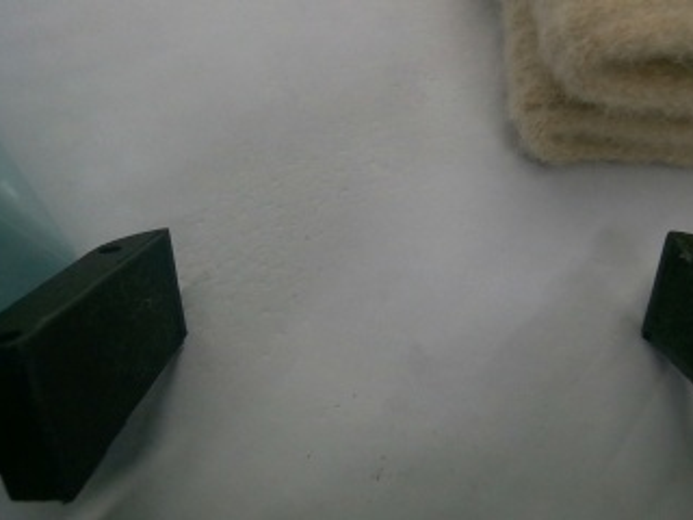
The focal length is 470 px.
Of pixel (644, 40) and pixel (447, 172), the lower depth value goes to pixel (644, 40).
Of pixel (141, 345) and pixel (299, 345), the more distant from the viewpoint is pixel (299, 345).
The Euclidean distance from pixel (141, 345) to pixel (546, 336) measures 7.6 cm.
Looking through the camera, pixel (429, 323) is about 9.7 cm away.
The distance between the camera and pixel (546, 336) comes out to 9.5 cm.
